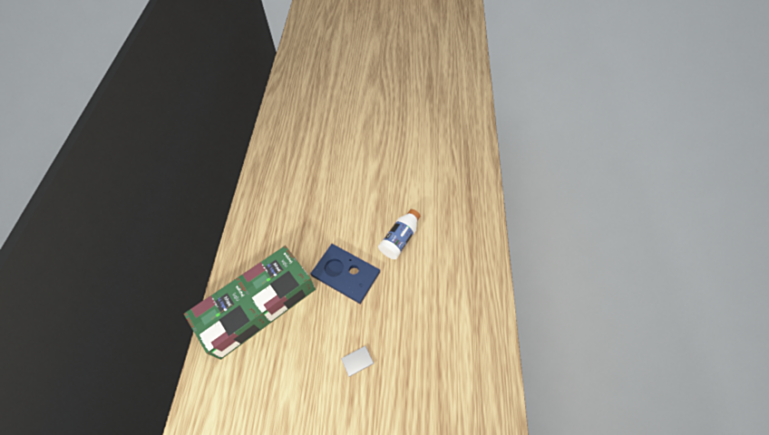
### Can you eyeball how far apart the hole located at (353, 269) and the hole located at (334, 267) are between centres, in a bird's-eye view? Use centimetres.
About 4.4 cm.

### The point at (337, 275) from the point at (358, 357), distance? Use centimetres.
About 18.3 cm.

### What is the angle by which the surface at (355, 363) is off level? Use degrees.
About 0°.

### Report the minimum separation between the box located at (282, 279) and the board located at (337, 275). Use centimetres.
About 0.9 cm.

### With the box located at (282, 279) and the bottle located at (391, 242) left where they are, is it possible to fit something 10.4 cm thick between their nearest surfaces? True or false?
True.

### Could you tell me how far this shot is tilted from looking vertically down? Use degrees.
About 29°.

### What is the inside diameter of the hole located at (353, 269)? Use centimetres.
About 2.2 cm.

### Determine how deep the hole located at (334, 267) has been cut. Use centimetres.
About 1.3 cm.

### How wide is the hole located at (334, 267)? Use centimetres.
About 4.3 cm.

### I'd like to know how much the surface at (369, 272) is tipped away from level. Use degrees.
About 0°.

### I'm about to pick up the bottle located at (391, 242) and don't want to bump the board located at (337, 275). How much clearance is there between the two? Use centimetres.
About 4.1 cm.

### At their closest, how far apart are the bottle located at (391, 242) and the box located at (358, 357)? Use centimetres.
About 19.7 cm.

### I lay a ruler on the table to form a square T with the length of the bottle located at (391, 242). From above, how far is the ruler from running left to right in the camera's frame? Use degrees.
About 33°.

